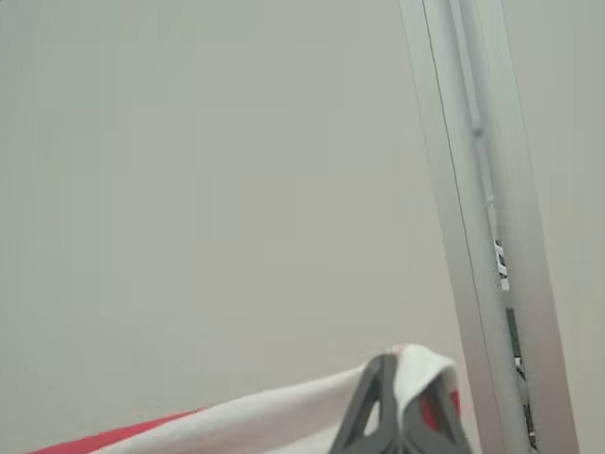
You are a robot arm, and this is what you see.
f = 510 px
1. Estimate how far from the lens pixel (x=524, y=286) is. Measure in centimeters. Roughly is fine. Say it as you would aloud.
Thirty-five centimetres.
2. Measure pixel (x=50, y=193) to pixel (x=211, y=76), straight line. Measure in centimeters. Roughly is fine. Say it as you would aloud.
Twenty-five centimetres.
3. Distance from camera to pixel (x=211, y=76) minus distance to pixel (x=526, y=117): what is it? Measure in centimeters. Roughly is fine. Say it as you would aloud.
Sixteen centimetres.
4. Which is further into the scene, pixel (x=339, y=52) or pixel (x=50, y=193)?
Pixel (x=50, y=193).
